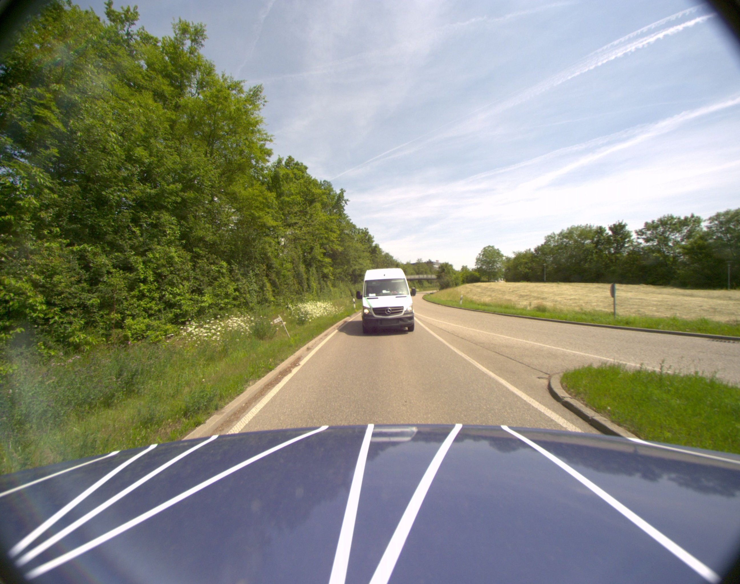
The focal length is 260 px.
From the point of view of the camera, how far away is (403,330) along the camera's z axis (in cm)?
1103

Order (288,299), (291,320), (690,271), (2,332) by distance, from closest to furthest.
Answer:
(2,332)
(291,320)
(288,299)
(690,271)

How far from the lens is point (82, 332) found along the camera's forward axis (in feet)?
21.2

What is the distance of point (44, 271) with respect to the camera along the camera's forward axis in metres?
5.72

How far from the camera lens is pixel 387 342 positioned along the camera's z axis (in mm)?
8564

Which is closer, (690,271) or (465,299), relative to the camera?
(465,299)

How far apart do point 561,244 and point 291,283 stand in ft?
202

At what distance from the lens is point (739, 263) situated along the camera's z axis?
93.1ft

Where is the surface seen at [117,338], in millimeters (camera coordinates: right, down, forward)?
(-6819, 1170, 6972)

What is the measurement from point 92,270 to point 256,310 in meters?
6.71

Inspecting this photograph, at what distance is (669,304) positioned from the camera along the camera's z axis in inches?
570

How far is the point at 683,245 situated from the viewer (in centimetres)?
3363

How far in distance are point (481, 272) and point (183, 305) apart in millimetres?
75376

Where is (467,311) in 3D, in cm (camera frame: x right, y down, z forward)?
(709, 120, 1916)

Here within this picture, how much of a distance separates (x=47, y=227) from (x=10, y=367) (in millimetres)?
3189

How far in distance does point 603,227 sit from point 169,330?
65244mm

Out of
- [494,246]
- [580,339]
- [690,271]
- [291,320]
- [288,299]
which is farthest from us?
[494,246]

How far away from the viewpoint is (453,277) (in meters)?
66.9

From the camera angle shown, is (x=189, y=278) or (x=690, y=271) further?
(x=690, y=271)

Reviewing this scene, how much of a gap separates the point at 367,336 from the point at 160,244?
764 centimetres

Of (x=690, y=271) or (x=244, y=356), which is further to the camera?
(x=690, y=271)

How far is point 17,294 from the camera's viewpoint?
196 inches

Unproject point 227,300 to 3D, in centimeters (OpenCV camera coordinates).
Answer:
(-654, 26, 1182)
